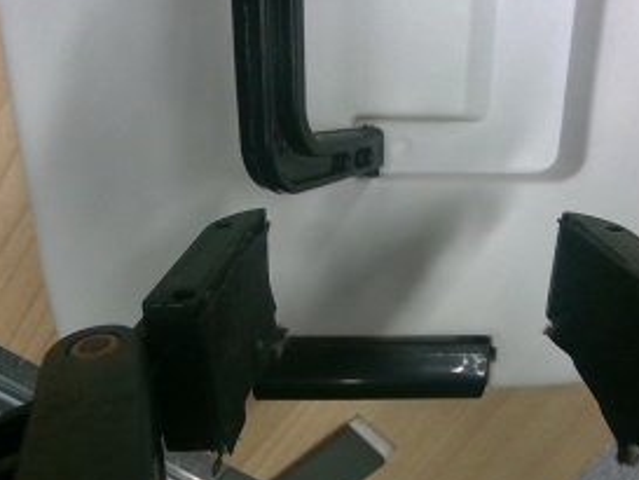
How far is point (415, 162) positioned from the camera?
0.430ft

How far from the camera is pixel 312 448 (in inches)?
7.36

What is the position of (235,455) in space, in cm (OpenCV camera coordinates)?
(-3.0, 7.9, 19.0)

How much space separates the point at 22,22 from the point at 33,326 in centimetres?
9.9

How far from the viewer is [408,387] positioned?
145 millimetres

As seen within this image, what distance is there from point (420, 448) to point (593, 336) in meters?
0.12

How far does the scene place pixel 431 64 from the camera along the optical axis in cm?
12.4

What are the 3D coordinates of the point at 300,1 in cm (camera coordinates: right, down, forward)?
(-0.3, -4.2, 8.9)

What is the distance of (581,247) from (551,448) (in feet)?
0.42

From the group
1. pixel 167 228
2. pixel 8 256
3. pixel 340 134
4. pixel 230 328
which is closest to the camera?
pixel 230 328

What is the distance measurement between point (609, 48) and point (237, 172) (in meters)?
0.10

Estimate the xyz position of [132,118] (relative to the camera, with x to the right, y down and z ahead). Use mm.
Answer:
(-46, -30, 131)

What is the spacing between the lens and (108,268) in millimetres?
143

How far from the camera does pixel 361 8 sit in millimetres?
121

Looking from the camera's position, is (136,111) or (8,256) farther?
(8,256)

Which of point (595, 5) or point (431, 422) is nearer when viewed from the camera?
point (595, 5)

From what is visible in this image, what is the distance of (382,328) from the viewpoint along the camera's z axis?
0.472 ft

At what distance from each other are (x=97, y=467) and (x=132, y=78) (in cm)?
9.9

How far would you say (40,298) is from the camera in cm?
17.4

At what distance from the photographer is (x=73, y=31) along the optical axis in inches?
4.94

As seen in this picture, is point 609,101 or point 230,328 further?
point 609,101

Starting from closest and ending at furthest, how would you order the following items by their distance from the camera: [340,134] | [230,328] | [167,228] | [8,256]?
1. [230,328]
2. [340,134]
3. [167,228]
4. [8,256]

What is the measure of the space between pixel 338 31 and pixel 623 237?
0.08 m
